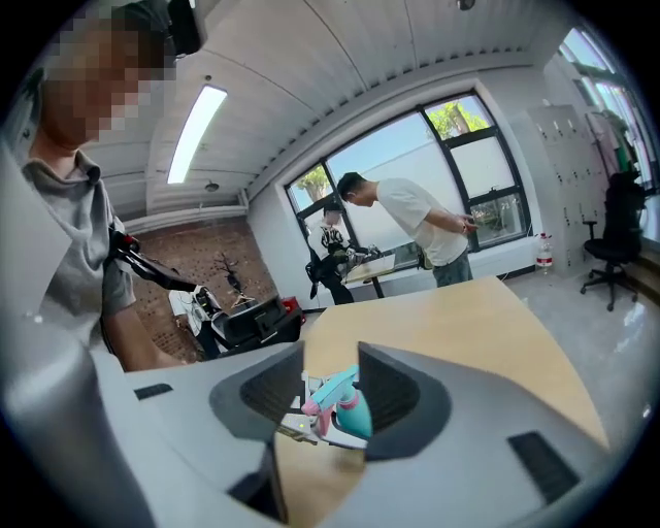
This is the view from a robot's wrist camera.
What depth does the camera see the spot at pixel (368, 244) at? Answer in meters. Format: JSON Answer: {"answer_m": 2.536}
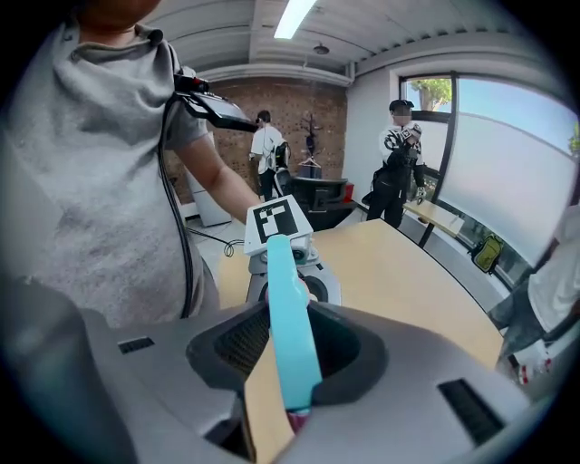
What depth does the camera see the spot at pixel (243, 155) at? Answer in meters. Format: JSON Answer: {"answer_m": 2.348}
